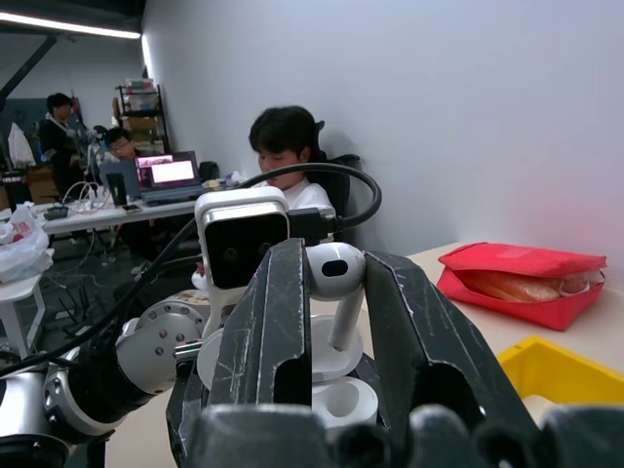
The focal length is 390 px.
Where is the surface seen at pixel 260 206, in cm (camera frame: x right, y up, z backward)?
(-2.2, 1.3, -18.9)

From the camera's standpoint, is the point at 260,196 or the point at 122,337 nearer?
the point at 260,196

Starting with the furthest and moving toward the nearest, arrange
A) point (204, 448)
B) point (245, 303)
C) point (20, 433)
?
1. point (20, 433)
2. point (245, 303)
3. point (204, 448)

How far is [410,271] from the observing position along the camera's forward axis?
7.9 centimetres

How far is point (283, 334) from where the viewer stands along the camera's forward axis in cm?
6.1

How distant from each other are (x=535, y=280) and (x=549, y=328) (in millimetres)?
78

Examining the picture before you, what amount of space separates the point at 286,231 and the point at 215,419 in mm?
148

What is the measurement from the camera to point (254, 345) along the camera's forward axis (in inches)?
2.37

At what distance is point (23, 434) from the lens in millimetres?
253

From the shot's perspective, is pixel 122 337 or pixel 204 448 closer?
pixel 204 448

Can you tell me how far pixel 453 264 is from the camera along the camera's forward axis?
0.701 meters

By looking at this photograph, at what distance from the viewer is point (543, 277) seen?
0.598 m

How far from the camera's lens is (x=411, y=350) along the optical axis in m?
0.063

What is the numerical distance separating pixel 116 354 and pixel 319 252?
8.93 inches

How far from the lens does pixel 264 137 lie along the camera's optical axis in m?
1.301

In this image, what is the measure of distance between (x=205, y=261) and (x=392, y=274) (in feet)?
0.445

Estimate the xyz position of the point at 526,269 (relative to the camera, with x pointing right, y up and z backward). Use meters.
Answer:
(0.352, -0.061, -0.607)

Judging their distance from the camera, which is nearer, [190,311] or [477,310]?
[190,311]

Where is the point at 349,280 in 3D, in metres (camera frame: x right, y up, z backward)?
(0.011, -0.012, -0.098)

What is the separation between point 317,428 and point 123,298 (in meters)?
0.250

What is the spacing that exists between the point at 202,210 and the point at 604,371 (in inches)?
15.75

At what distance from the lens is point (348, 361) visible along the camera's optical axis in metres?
0.144

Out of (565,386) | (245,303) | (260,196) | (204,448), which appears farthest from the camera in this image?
(565,386)
